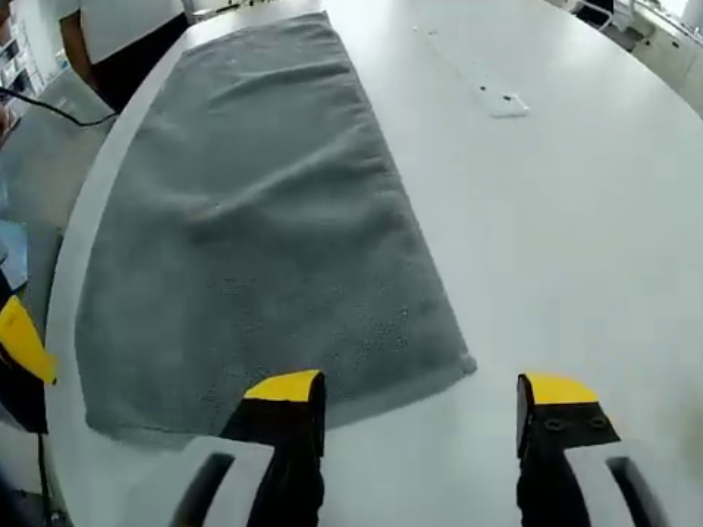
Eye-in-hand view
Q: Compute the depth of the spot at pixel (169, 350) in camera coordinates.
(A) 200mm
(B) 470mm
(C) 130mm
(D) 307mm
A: (A) 200mm
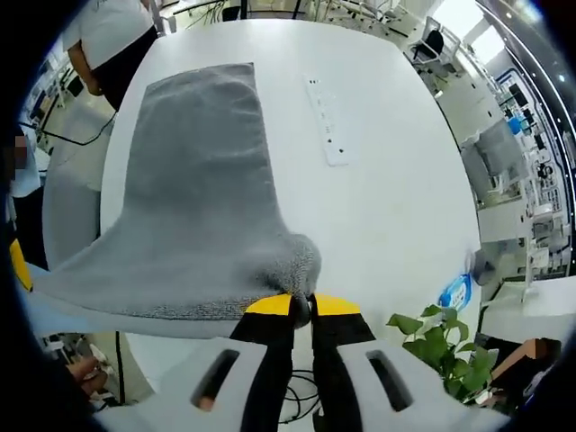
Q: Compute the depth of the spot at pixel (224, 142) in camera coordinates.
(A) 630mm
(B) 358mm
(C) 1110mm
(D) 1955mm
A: (B) 358mm
